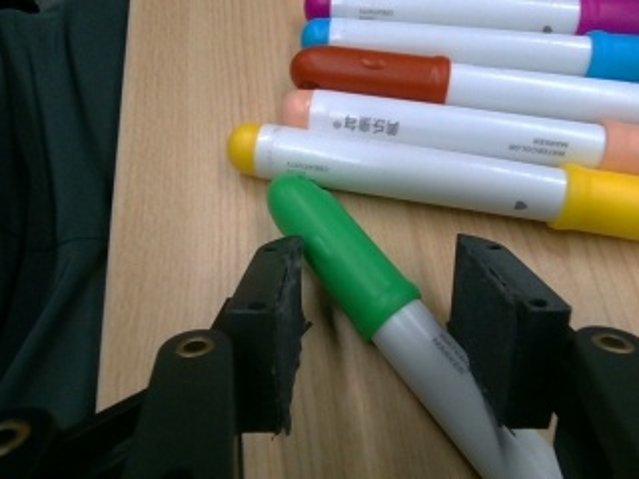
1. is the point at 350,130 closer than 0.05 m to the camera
No.
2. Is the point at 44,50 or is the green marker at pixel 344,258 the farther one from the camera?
point at 44,50
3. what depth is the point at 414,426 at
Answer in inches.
3.9
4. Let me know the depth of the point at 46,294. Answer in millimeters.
201
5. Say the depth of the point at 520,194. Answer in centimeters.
10.7
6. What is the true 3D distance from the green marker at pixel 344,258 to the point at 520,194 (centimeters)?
4.8
